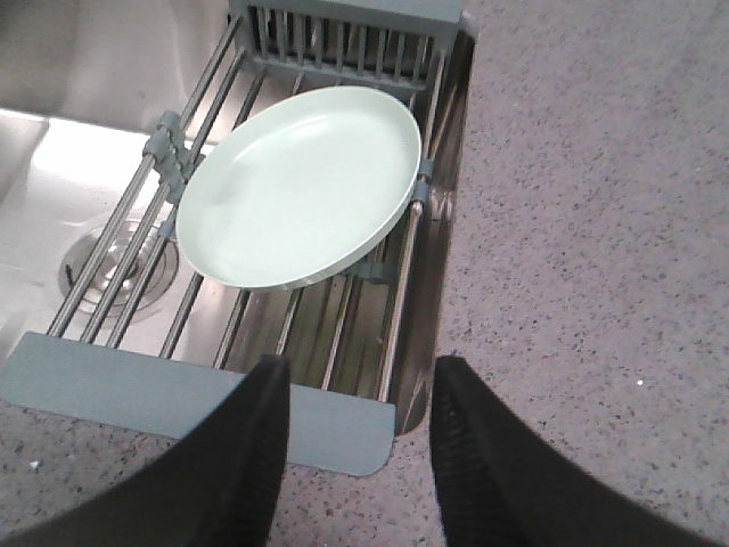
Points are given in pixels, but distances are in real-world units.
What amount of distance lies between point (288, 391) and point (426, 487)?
6.69 inches

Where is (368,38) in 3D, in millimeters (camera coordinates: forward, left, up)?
(449, -4, 172)

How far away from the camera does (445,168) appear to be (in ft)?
1.262

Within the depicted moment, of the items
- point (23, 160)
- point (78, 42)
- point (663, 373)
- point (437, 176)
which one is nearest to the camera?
point (663, 373)

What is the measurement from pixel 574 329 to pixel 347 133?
0.215 metres

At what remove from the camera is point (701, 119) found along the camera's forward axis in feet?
1.318

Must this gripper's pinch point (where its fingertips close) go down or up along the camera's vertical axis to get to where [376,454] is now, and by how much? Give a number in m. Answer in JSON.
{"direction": "down", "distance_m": 0.062}

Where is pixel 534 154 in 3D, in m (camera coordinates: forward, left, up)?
(0.378, -0.115, 0.067)

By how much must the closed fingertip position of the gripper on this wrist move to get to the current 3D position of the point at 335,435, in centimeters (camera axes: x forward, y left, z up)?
(14.4, 1.3, -5.5)

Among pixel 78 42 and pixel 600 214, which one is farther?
pixel 78 42

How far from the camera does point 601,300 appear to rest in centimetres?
31.5

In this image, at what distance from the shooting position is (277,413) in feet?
0.330

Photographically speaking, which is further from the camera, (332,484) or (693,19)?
(693,19)

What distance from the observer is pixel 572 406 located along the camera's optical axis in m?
0.281

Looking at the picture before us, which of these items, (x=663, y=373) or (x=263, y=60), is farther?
(x=263, y=60)

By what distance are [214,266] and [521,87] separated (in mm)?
255

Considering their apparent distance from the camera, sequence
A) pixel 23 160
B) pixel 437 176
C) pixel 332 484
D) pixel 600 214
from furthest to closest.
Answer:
pixel 23 160 → pixel 437 176 → pixel 600 214 → pixel 332 484

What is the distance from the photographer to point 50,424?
267 mm

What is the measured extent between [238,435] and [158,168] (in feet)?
1.106

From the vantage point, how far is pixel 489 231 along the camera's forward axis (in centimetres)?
34.1

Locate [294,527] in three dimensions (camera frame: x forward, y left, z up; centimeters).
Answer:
(24.7, 3.0, -11.9)

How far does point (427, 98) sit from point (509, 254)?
0.171m

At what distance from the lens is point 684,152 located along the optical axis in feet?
1.258

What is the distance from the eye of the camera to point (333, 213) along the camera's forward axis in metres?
0.386

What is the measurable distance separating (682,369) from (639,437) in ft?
0.155

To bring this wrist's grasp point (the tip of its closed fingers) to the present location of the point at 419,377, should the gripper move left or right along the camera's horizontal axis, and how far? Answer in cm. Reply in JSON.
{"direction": "right", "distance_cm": 2.9}

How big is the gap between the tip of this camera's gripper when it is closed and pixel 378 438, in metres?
0.155
